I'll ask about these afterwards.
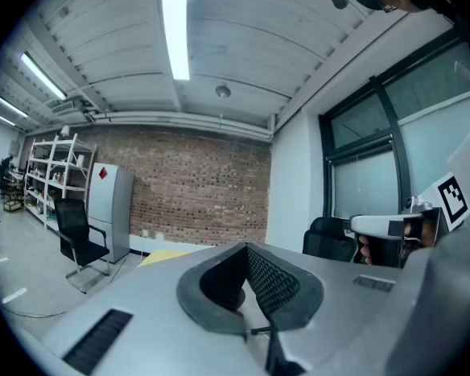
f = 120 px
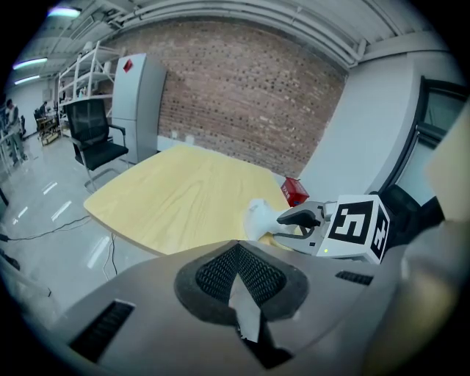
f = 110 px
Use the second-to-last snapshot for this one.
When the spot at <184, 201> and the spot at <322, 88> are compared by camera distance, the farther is the spot at <184, 201>.
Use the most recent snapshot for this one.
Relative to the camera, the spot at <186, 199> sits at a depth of 1 foot.
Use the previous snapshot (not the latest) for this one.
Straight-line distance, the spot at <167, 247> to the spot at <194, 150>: 6 feet.
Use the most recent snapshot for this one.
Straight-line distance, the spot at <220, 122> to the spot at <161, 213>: 5 feet.
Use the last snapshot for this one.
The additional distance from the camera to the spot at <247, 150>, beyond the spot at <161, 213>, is 5 feet.
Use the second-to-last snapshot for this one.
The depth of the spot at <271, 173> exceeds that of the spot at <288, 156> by 2 feet.
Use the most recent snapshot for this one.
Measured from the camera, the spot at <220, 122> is 5 feet away.
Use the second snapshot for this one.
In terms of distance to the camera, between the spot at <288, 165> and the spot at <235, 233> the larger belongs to the spot at <288, 165>.
